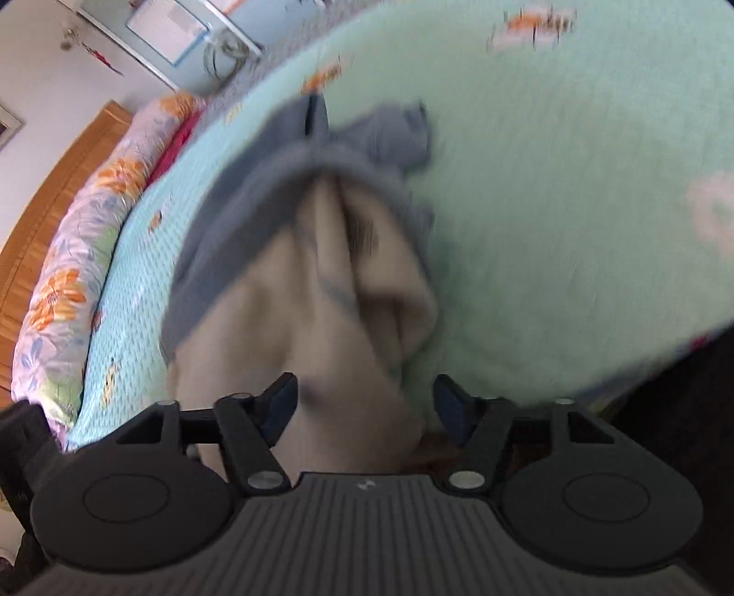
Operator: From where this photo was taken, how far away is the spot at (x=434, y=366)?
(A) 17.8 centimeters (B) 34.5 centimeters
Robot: (A)
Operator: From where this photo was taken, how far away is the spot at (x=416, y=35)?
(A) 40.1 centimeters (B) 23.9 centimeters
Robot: (A)
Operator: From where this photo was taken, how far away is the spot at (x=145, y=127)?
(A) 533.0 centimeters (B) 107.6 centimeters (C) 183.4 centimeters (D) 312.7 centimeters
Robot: (B)
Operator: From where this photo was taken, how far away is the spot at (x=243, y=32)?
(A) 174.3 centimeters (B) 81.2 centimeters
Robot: (A)
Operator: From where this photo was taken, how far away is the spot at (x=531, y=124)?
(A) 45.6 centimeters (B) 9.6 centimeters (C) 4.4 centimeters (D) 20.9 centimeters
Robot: (D)
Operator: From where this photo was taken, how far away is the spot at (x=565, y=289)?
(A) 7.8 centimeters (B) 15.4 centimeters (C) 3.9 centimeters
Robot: (B)
